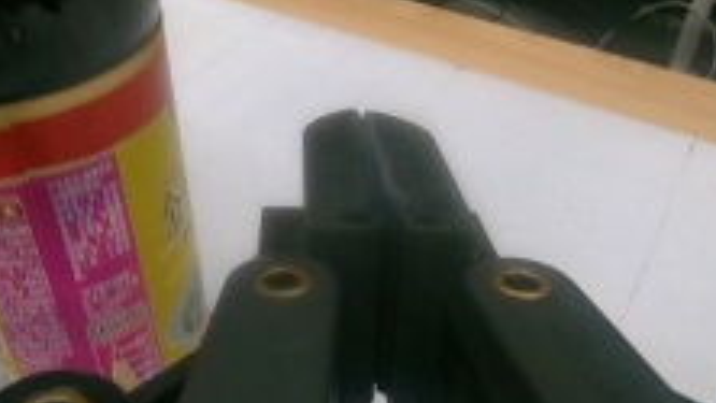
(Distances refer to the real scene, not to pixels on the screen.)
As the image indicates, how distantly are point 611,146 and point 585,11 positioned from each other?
154.4 cm

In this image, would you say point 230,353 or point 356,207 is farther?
point 356,207

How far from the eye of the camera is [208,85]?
368 millimetres

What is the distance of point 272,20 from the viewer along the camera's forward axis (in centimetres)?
42.6

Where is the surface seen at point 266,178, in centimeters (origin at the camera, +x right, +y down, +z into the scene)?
(-4.1, -1.0, 31.0)

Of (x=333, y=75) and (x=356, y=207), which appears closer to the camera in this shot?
(x=356, y=207)

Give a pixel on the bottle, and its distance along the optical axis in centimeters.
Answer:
(1, 88), 11.2 centimeters

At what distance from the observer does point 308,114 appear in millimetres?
349

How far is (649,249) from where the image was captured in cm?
28.6

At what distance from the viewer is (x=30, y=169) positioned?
0.405 feet

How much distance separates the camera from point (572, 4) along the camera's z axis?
69.79 inches

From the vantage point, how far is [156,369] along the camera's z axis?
17.3cm

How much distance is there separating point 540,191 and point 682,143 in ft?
0.273

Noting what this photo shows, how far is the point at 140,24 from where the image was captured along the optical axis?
127 millimetres

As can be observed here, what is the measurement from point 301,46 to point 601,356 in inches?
14.17

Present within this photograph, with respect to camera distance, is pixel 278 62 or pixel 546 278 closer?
pixel 546 278

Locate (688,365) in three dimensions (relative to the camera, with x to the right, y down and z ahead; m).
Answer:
(0.109, 0.054, 0.244)

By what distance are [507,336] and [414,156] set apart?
1.47 inches
